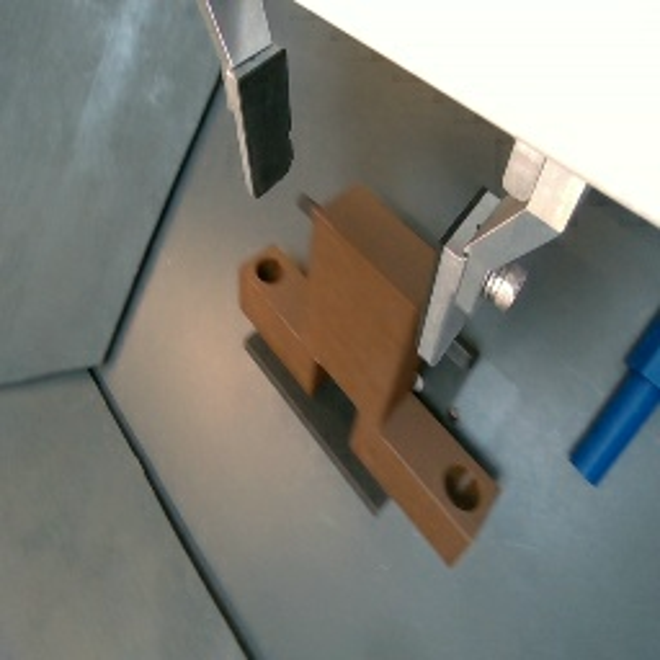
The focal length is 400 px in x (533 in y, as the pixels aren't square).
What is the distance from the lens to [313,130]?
0.296 m

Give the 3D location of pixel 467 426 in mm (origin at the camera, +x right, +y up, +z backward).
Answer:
(86, -43, -238)

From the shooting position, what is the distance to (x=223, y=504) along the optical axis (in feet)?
1.051

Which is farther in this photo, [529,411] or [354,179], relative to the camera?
[354,179]

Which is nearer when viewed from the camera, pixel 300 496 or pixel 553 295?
pixel 553 295

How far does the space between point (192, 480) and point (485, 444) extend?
0.234 m

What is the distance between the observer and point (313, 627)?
0.916 ft

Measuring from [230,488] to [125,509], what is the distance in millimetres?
99

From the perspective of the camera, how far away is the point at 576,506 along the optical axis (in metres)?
0.212

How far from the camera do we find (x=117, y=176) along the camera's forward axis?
0.342 metres

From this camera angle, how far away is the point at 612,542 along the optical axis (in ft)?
0.669

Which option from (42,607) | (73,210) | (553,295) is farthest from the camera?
(73,210)

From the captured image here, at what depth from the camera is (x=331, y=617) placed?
273mm

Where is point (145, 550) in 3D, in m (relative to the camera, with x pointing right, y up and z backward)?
(-0.144, -0.135, -0.325)

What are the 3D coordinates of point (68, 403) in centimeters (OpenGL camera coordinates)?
(-24.2, -5.3, -38.0)

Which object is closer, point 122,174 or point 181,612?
point 181,612

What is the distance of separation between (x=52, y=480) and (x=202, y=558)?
0.467 ft

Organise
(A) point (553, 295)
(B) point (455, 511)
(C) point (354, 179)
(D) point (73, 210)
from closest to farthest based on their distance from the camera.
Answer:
(B) point (455, 511)
(A) point (553, 295)
(C) point (354, 179)
(D) point (73, 210)

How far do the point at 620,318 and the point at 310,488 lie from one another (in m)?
0.201

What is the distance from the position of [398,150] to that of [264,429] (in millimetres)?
178

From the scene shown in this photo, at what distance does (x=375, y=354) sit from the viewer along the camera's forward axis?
19.0 cm

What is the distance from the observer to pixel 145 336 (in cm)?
37.0

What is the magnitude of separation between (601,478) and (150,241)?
0.364 meters
